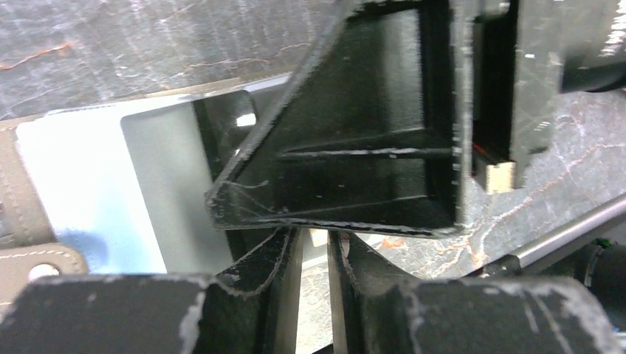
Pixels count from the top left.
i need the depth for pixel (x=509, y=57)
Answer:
73 millimeters
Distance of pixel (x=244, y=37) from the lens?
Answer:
158 millimeters
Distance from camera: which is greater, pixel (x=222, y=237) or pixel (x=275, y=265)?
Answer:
pixel (x=222, y=237)
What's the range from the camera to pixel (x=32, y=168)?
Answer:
120 millimeters
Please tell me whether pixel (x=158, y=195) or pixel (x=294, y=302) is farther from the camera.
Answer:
pixel (x=158, y=195)
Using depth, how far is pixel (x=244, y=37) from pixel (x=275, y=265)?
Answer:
122 millimeters
